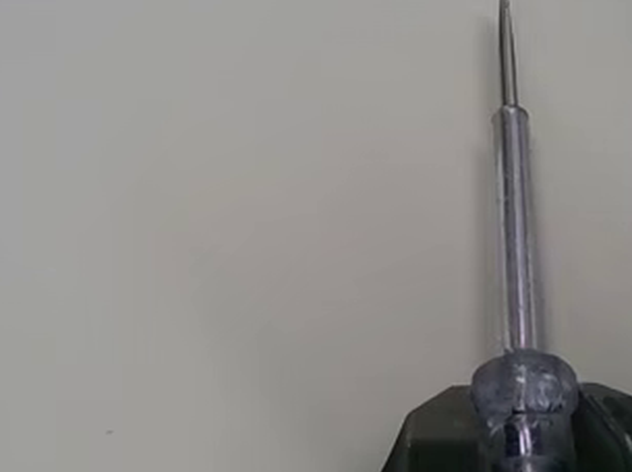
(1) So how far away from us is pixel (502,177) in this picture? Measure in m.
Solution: 0.111
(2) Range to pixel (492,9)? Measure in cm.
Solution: 12.7
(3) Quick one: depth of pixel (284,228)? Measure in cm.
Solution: 11.5
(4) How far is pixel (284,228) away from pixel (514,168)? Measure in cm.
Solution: 3.2
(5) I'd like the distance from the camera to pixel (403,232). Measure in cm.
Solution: 11.1
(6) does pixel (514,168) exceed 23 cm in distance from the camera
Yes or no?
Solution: No.
